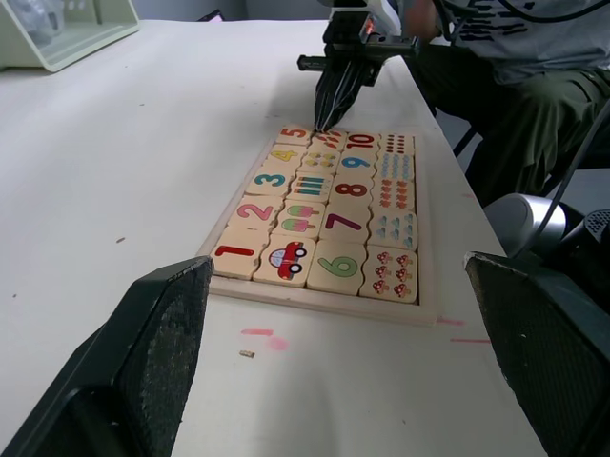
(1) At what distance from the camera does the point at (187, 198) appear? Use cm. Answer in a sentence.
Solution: It's 26.0 centimeters away.
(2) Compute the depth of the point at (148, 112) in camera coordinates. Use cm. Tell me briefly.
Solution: 37.8 centimeters, roughly.
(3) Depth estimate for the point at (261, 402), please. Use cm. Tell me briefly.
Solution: 14.8 centimeters.
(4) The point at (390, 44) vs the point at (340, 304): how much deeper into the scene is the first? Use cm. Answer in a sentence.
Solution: It's 13.0 centimeters farther away.
